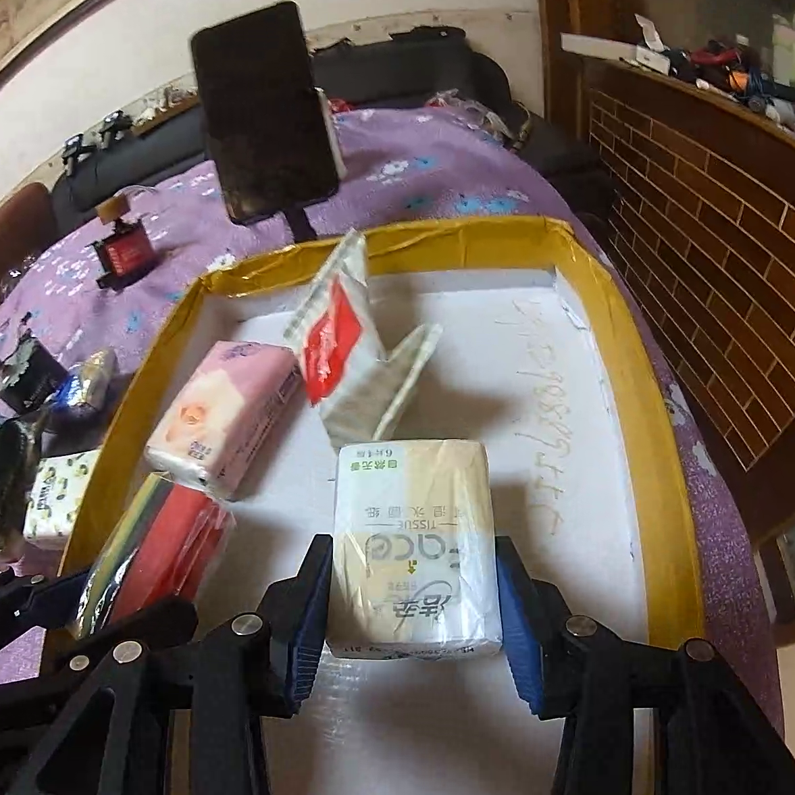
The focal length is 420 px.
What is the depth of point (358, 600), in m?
0.102
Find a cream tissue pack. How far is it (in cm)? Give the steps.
Pixel: (415, 556)
Edge pixels: (334, 549), (494, 549)
Span in pixels = 494 - 334 = 160 px
Real span ≈ 4.4 cm
Distance = focal length × real span / span in pixels = 420 × 4.4 / 160 = 11.6 cm
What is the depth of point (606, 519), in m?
0.144
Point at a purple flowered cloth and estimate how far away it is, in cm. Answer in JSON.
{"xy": [412, 163], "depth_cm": 35.0}
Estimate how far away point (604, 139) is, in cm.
83.9
